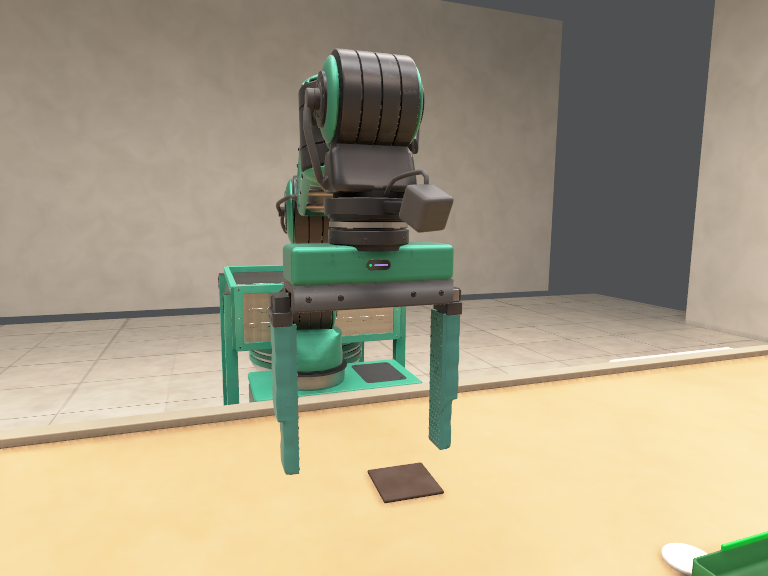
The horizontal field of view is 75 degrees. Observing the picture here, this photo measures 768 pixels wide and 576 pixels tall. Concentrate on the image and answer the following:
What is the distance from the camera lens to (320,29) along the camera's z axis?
654.9 cm

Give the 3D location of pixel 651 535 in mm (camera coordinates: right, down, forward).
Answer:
(334, 309, 626)

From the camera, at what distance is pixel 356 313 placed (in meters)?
1.379

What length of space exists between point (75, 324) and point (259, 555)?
580.6 cm

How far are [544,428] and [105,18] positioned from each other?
6.810m

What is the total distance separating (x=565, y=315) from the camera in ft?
20.226

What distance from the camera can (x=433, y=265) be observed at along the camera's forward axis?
39.3 cm

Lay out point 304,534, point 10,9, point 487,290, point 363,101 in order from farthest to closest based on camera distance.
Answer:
1. point 487,290
2. point 10,9
3. point 304,534
4. point 363,101

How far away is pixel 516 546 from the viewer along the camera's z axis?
60.3 centimetres

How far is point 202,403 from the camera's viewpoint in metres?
3.168

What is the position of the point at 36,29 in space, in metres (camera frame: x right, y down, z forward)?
(-3.836, -2.854, 5.539)

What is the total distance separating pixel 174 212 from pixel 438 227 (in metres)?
6.558

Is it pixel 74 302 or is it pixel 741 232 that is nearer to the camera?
pixel 741 232

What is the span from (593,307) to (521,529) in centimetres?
665.2

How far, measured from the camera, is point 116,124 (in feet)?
19.411

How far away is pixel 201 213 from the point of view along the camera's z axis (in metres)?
6.360

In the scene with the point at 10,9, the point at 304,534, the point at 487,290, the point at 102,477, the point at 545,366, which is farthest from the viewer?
the point at 487,290

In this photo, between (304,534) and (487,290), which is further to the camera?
(487,290)

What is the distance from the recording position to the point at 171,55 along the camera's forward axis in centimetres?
601.3

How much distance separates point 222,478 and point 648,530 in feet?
1.938

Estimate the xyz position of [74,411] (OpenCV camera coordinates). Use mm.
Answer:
(-1864, 744, 3022)

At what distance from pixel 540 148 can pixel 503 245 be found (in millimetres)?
1635
